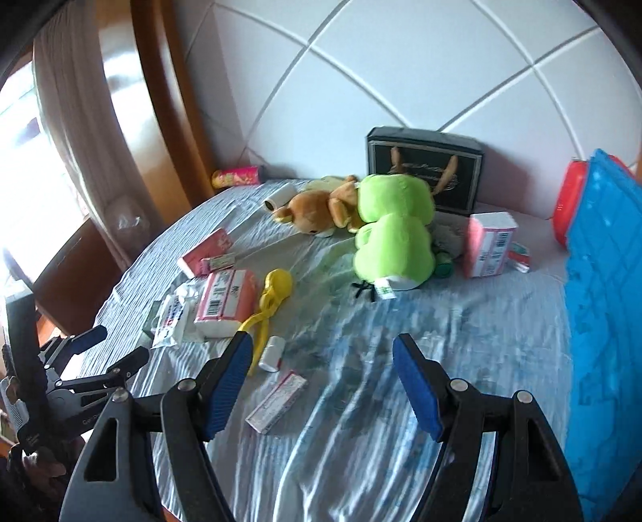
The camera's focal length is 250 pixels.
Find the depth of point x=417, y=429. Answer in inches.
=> 10.0 in
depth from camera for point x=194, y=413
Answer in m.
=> 0.064 m
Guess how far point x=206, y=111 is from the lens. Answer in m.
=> 0.702 m
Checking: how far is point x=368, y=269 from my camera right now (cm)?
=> 39.7 cm
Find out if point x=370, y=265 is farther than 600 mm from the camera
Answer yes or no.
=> no
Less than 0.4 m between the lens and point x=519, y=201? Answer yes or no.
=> no
